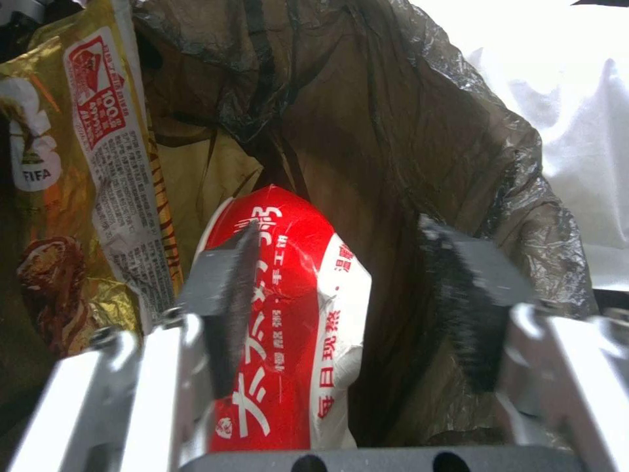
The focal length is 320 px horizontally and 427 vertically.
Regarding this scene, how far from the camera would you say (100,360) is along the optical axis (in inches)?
2.77

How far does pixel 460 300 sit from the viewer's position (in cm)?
9.6

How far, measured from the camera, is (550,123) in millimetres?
321

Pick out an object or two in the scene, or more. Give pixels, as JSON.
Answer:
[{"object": "crumpled red-and-white pack", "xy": [288, 327]}]

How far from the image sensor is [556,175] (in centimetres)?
31.4

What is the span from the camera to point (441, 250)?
107 mm
